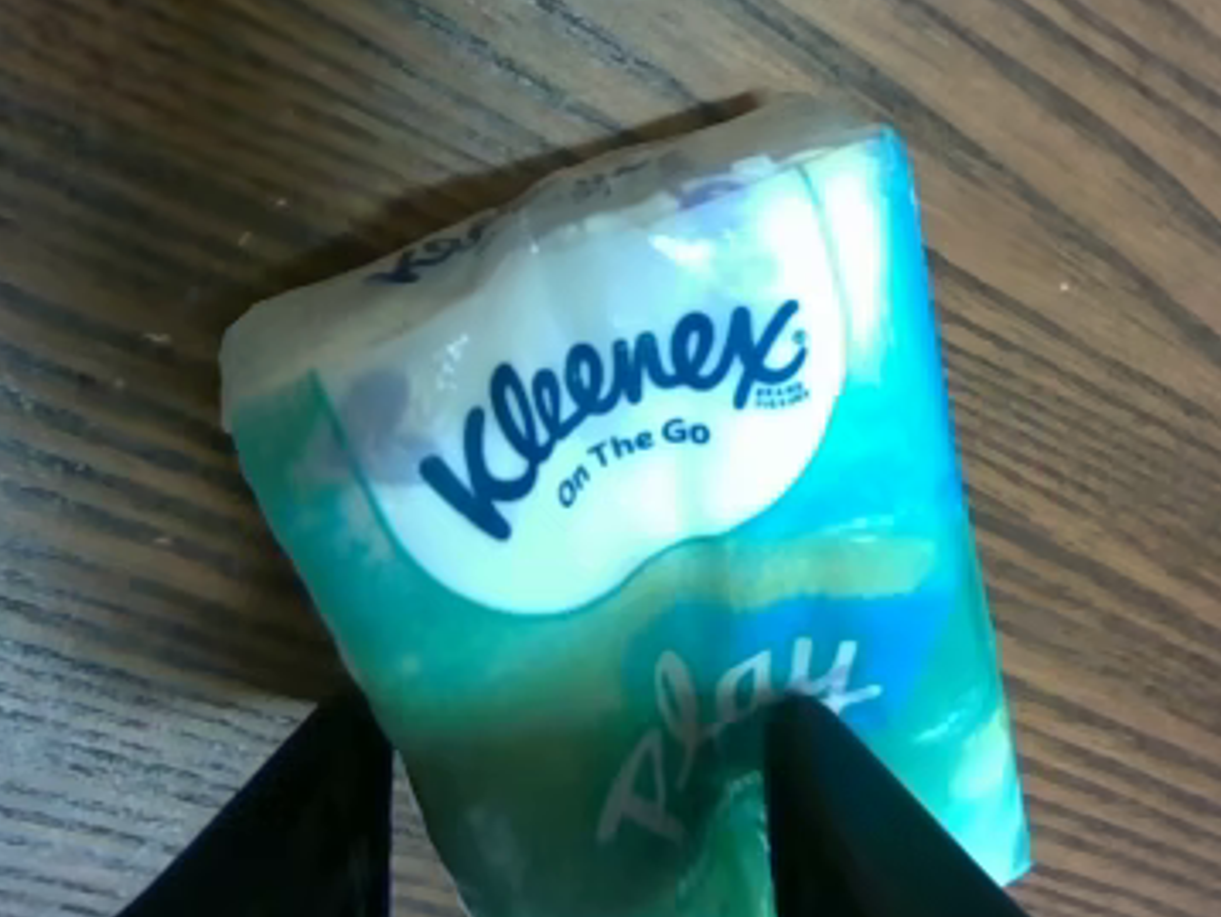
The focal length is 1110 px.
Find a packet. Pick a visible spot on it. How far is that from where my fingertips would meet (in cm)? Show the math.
Where the fingertips would meet: at (608, 755), depth ≈ 9.5 cm
Packet: at (588, 421), depth ≈ 8.1 cm
Ahead = object depth − fingertip depth = 8.1 − 9.5 = -1.4 cm
Right of the fingertips ≈ -0.1 cm
Down from the fingertips ≈ -3.0 cm
Distance = √(ahead² + right² + down²) = √((-1.4)² + (-0.1)² + (-3.0)²) = 3.3 cm
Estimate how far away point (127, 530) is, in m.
0.095
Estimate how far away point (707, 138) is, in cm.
9.0
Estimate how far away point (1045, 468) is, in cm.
12.2
